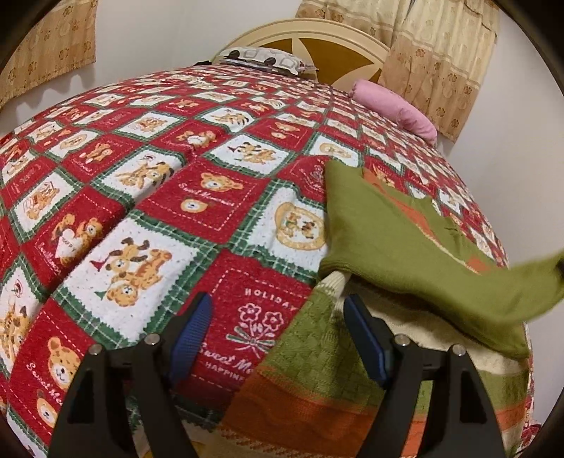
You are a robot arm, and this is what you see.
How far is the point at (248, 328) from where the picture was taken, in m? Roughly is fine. 0.10 m.
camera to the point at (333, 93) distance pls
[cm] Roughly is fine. 86 cm.
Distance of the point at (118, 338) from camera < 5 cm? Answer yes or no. No.
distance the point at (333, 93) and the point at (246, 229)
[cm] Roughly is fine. 106 cm.
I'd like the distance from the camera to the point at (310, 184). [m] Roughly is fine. 0.21 m.
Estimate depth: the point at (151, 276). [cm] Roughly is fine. 11 cm.
